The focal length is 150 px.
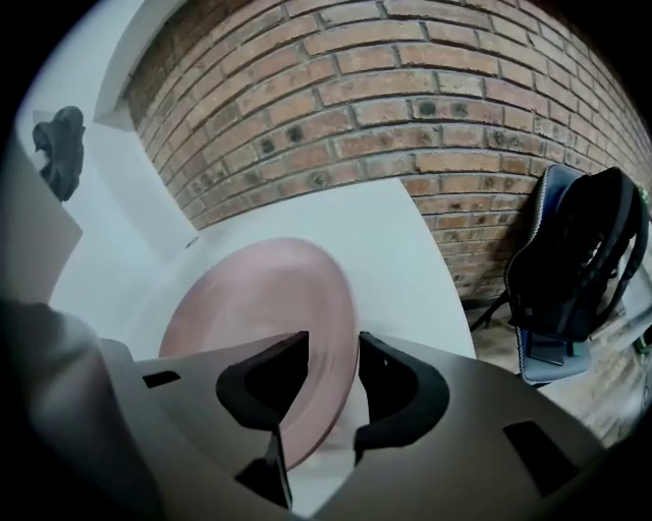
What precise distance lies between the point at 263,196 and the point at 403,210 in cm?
37.7

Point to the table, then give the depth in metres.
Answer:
[408,255], 0.181 metres

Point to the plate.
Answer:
(256, 306)

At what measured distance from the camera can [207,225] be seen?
52.5 centimetres

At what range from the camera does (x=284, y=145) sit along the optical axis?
30.6 centimetres

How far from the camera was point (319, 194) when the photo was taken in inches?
14.58

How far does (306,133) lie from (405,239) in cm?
30.9

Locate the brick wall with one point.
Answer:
(408, 113)

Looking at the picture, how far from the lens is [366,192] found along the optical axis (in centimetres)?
31.3

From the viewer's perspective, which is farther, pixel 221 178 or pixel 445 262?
pixel 445 262

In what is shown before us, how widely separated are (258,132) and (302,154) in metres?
0.122

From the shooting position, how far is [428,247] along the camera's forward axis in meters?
0.178

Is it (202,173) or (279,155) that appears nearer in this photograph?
(279,155)

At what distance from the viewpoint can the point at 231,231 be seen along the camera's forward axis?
15.73 inches

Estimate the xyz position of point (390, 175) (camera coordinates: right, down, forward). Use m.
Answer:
(0.142, -0.199, 0.324)

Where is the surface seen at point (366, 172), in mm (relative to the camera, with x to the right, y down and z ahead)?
(84, -205, 330)

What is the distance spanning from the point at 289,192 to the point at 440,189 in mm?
394

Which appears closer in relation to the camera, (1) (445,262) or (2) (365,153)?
(2) (365,153)

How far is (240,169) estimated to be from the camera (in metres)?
0.357

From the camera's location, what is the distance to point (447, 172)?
286mm
